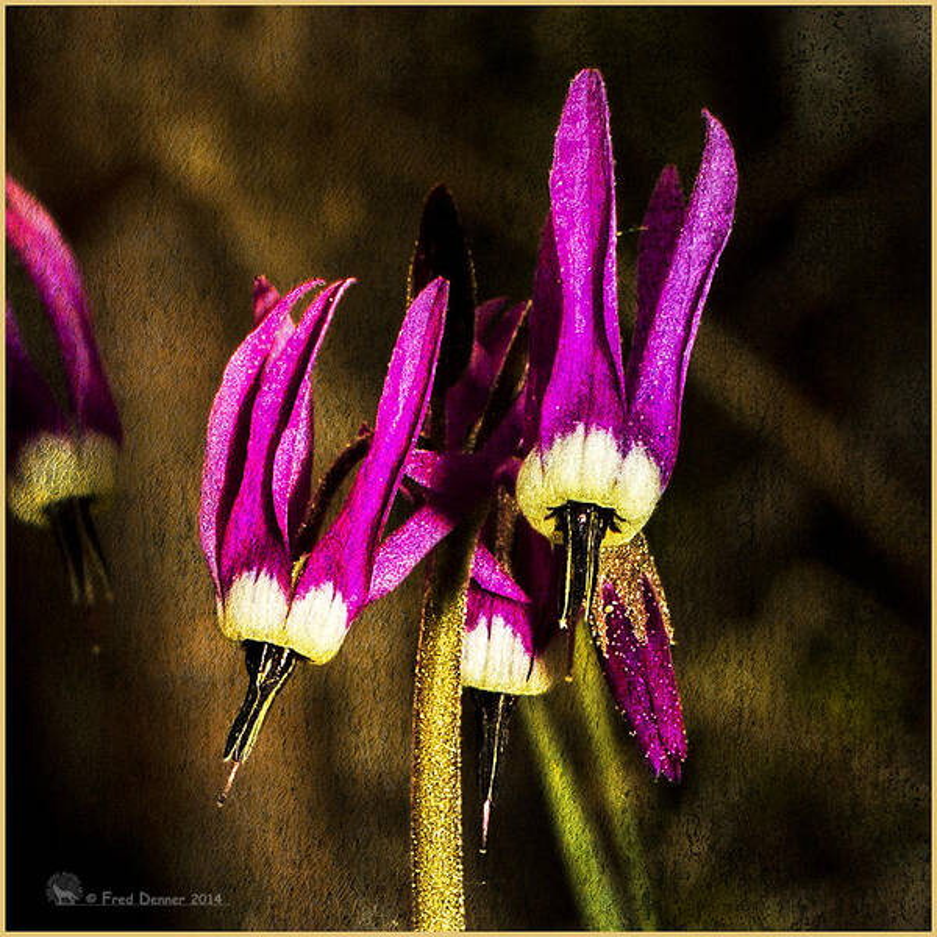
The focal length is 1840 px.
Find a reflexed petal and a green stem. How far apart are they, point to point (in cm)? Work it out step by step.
Reflexed petal: pixel (372, 486), depth ≈ 8.9 cm
Green stem: pixel (612, 778), depth ≈ 10.9 cm
Gap in the image plane ≈ 2.2 cm
Depth gap = 10.9 - 8.9 = 2.0 cm
Total distance = √(gap in the image plane² + depth gap²) = √(2.2² + 2.0²) = 3.0 cm
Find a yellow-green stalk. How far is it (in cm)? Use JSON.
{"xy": [439, 737], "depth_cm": 9.1}
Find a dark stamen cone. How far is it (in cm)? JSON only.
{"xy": [580, 561], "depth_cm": 8.6}
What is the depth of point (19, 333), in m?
0.111
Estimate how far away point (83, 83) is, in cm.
11.5
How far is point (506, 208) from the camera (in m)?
0.113
